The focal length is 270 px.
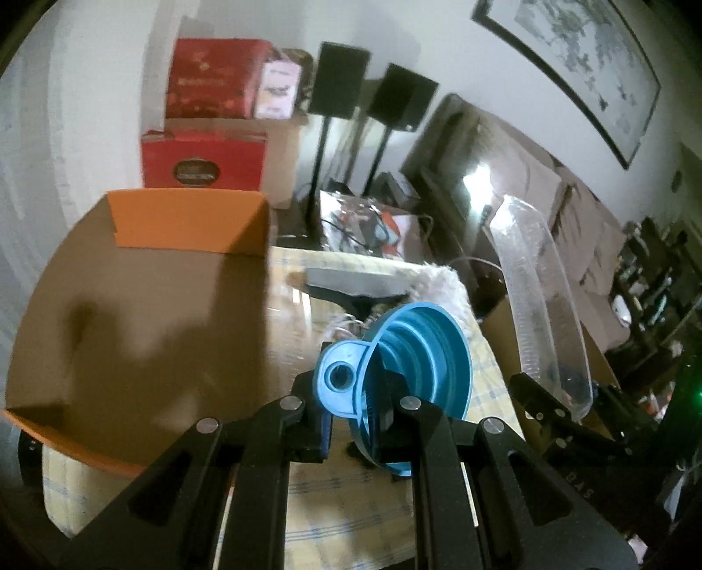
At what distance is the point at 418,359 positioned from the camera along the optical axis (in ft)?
0.399

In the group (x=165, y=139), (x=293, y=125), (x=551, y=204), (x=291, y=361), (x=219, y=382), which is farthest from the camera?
(x=551, y=204)

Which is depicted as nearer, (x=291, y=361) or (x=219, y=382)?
(x=219, y=382)

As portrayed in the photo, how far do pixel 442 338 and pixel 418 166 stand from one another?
1090 millimetres

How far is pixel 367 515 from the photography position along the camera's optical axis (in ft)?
0.587

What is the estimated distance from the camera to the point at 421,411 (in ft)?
0.241

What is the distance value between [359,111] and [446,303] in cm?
90.6

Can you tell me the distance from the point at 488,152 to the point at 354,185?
58.8 centimetres

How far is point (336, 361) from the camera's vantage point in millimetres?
86

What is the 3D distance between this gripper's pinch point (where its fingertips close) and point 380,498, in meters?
0.181

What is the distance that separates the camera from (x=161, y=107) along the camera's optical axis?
0.411m

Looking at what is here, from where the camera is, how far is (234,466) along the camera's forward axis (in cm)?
6.1

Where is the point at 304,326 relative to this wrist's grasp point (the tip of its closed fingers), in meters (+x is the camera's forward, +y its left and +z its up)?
(0.178, 0.052, -0.015)

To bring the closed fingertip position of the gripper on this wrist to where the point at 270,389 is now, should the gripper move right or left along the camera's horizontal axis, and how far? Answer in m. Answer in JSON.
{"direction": "left", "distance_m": 0.078}

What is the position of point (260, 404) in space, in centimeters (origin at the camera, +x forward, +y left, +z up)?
(22.8, 8.4, -11.4)

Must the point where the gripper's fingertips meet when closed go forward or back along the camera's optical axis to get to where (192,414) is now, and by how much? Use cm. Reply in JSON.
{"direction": "forward", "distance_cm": 6.8}

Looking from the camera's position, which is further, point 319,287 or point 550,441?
point 319,287

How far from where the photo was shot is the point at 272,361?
0.266 m

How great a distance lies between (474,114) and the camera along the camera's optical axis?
79.9cm

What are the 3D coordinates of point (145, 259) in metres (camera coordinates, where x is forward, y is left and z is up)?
(0.291, 0.277, 0.032)

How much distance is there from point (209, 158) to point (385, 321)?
0.582 metres

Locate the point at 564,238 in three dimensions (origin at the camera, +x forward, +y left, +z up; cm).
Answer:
(107.3, -112.0, 23.4)

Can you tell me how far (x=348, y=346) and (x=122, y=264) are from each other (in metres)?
0.361

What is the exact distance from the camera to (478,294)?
57.4cm

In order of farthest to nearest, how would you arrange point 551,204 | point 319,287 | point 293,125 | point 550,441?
point 551,204 → point 293,125 → point 319,287 → point 550,441

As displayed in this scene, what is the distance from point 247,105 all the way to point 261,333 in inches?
21.41

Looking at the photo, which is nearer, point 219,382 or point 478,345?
point 219,382
